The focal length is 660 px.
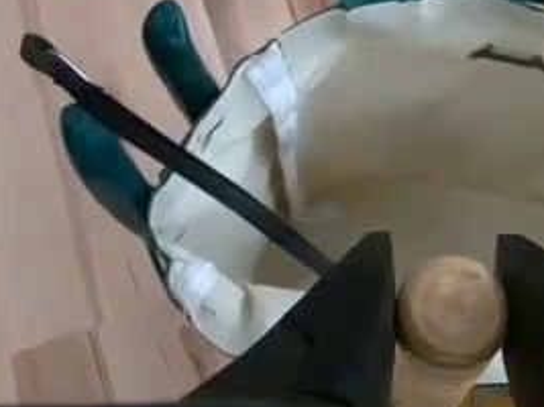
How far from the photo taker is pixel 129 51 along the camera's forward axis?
37.8cm

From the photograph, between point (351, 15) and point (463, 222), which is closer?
point (351, 15)

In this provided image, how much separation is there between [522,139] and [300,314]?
20.9 centimetres

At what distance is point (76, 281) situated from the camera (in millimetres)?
345

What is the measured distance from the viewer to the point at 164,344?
1.081 feet

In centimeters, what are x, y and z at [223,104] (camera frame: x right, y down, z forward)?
(-1.4, -3.0, 20.3)

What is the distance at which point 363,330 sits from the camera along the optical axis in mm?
72

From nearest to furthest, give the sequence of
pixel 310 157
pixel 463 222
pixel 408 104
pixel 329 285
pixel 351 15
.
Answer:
pixel 329 285 → pixel 351 15 → pixel 408 104 → pixel 310 157 → pixel 463 222

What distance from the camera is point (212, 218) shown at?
0.730 ft

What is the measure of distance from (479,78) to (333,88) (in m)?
0.053

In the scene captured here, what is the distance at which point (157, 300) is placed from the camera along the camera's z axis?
0.336m

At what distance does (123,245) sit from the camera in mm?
346

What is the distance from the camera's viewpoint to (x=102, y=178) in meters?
0.197

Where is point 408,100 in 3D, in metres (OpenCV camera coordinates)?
(0.052, -0.039, 0.244)

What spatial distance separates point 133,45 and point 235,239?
7.37 inches

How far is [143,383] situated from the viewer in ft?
1.069

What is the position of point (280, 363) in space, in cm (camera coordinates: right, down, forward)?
(0.1, 1.5, 6.6)

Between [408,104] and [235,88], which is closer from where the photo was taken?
[235,88]

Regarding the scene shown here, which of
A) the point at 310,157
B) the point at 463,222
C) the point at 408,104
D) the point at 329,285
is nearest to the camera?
the point at 329,285

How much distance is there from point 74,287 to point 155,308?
1.64 inches

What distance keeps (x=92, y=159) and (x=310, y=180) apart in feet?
0.383

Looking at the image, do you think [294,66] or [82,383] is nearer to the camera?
[294,66]
